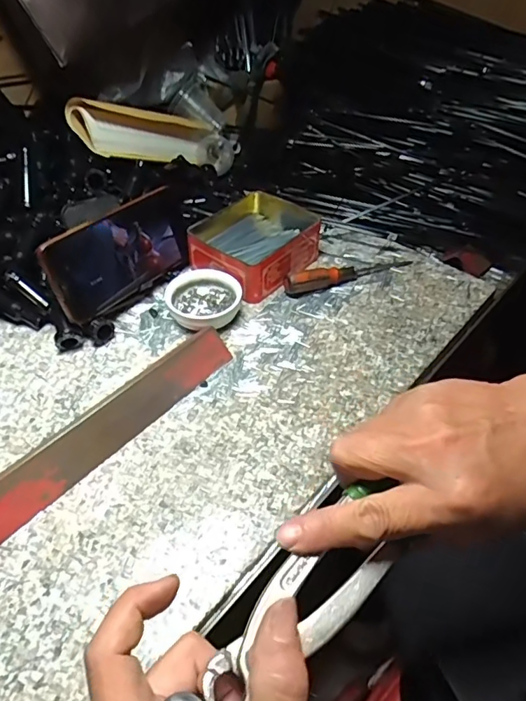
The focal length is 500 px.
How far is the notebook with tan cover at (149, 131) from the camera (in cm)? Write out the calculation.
Opposite edges: (65, 119), (213, 143)
Physical size across the line of sight ≈ 19.4 cm
Apparent size = √((213 - 65)² + (143 - 119)²) = 150 px
Distance = focal length · physical size / apparent size = 500 · 19.4 / 150 = 64.7 cm
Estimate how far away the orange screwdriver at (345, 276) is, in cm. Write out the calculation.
Opposite edges: (286, 293), (412, 261)
Physical size across the line of sight ≈ 13.7 cm
Apparent size = √((412 - 286)² + (293 - 261)²) = 130 px
Distance = focal length · physical size / apparent size = 500 · 13.7 / 130 = 52.7 cm
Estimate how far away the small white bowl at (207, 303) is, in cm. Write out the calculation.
Opposite edges: (164, 298), (242, 298)
Physical size across the line of sight ≈ 7.6 cm
Apparent size = 242 - 164 = 78 px
Distance = focal length · physical size / apparent size = 500 · 7.6 / 78 = 48.7 cm
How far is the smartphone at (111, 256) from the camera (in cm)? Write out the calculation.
Opposite edges: (51, 290), (184, 226)
Physical size across the line of sight ≈ 14.4 cm
Apparent size = √((184 - 51)² + (290 - 226)²) = 148 px
Distance = focal length · physical size / apparent size = 500 · 14.4 / 148 = 48.6 cm
